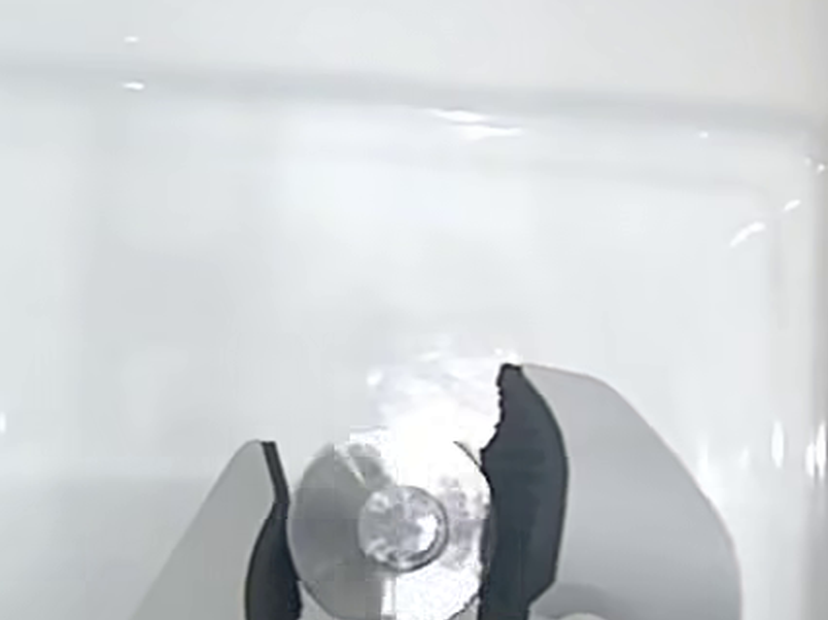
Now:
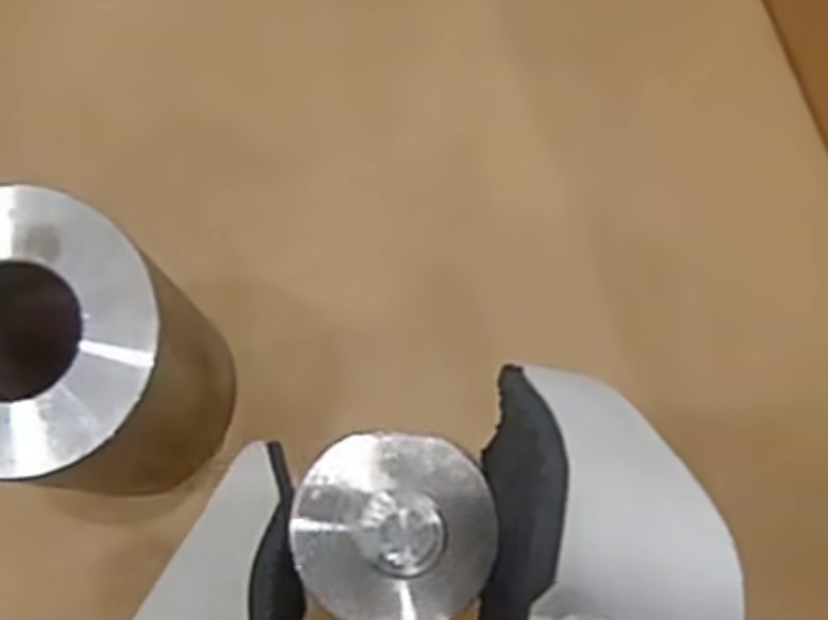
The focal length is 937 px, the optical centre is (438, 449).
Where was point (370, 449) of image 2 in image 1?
moved
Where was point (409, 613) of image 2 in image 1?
moved
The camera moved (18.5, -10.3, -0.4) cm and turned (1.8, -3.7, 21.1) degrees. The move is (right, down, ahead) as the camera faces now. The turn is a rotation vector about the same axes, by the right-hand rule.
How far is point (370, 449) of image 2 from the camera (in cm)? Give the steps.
Same point in image 1: it moved, so can't triangulate
Depth by eye ≈ 11.0 cm
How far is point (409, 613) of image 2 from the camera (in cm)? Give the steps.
Same point in image 1: it moved, so can't triangulate
Depth by eye ≈ 11.0 cm
